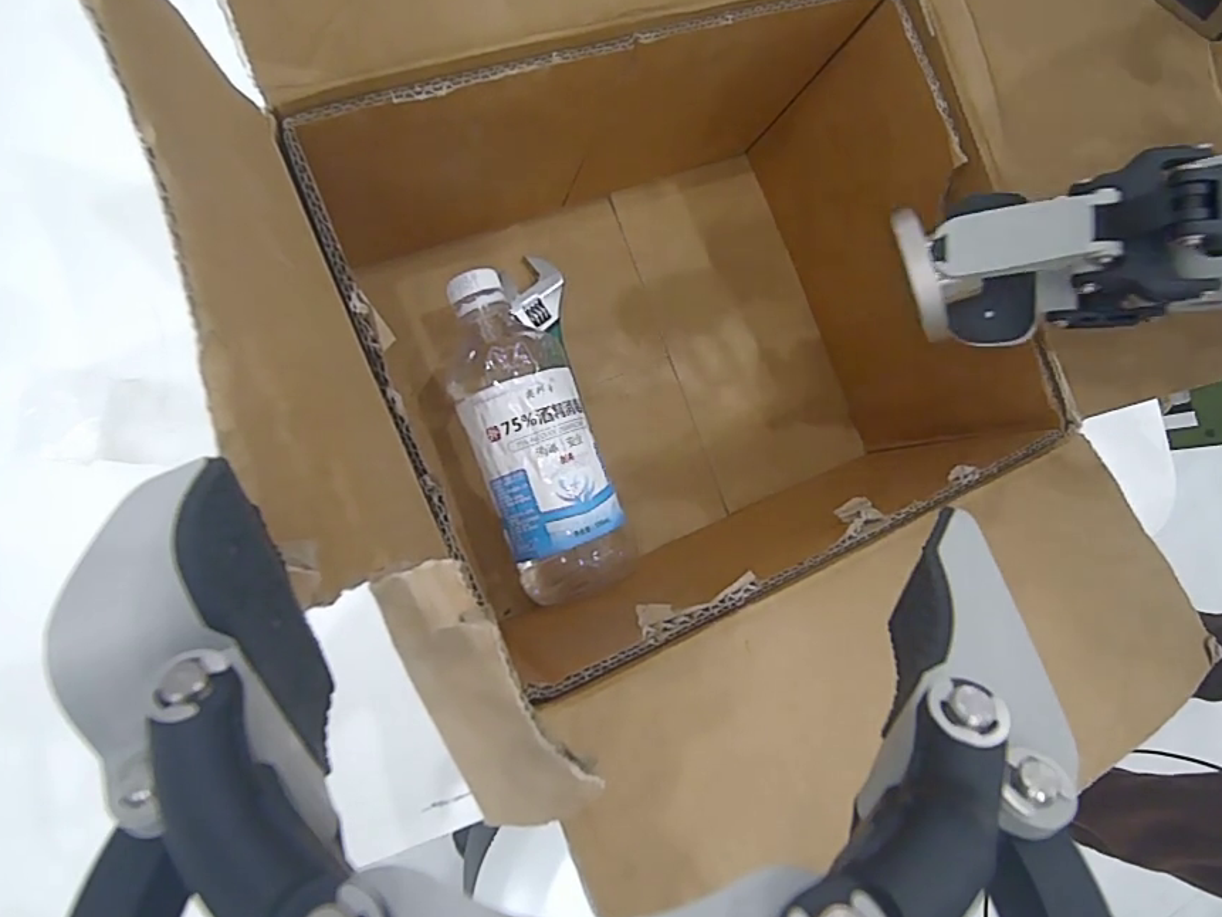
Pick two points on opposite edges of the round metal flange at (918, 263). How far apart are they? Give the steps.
Actual span: about 5.6 cm
Edges: (903, 209), (940, 340)
Span in the image = sqrt((940 - 903)^2 + (340 - 209)^2) = 136 px
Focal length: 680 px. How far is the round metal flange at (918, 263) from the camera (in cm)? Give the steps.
Distance from the camera = focal length * actual span / span in the image = 680 * 5.6 / 136 = 28.0 cm
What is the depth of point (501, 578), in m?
0.398
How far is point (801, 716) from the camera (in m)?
0.254
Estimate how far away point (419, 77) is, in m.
0.251
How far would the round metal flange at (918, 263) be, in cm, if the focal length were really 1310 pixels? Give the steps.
Distance from the camera = focal length * actual span / span in the image = 1310 * 5.6 / 136 = 53.9 cm
